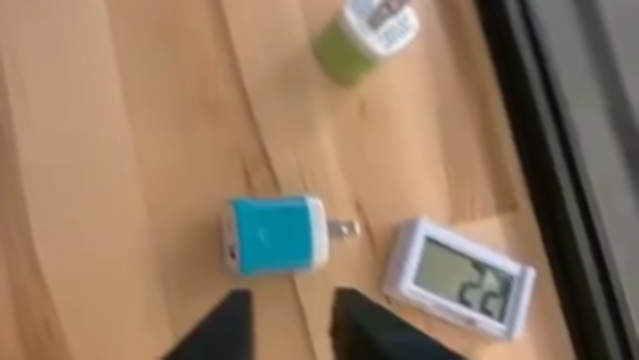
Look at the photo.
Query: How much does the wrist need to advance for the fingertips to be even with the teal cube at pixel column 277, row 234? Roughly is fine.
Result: 0.11 metres.
